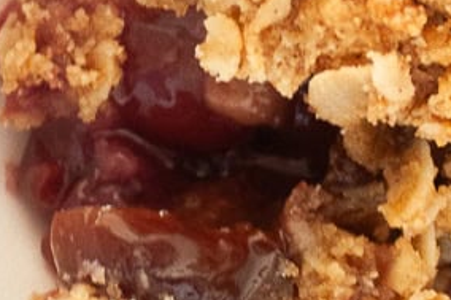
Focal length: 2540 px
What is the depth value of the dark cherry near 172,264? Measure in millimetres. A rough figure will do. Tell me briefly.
About 236mm from the camera.
